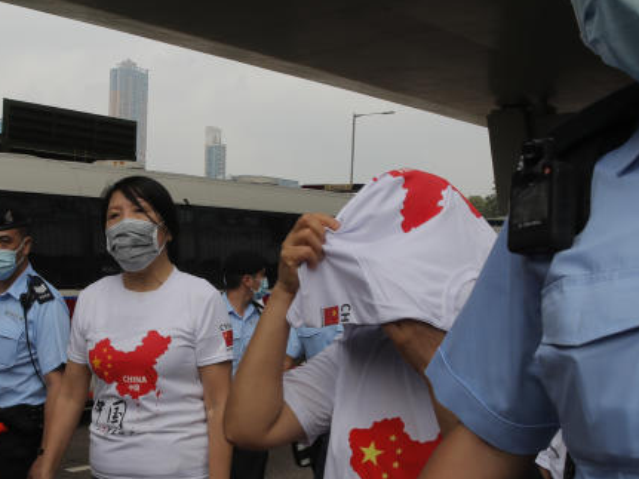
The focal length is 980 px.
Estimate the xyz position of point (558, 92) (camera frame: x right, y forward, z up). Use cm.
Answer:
(630, 2736, 387)

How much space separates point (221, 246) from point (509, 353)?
46.0ft

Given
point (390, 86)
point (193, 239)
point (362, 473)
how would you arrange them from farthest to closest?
point (390, 86) → point (193, 239) → point (362, 473)

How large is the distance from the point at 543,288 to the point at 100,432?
2.63 meters

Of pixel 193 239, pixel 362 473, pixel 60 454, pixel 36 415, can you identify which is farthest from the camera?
pixel 193 239

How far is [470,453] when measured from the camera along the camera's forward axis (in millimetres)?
1610

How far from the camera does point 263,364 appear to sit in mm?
2642

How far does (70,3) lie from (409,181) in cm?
1541

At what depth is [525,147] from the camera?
5.15 ft

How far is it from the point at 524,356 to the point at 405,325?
756 mm

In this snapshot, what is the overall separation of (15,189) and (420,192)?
10.7 metres

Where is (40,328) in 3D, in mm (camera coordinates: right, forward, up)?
(-1434, 4901, -455)

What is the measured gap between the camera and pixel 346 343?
101 inches

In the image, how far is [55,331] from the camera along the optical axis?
4874 millimetres

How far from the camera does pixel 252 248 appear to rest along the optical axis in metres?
16.1

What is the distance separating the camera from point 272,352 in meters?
2.64

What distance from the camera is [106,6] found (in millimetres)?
17146

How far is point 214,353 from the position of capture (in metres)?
3.80

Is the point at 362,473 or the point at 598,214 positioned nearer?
the point at 598,214

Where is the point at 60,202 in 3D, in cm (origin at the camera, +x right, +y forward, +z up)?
(-350, 1298, 50)

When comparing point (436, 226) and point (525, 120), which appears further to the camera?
point (525, 120)

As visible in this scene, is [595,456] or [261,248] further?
[261,248]

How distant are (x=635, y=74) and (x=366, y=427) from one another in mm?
1201
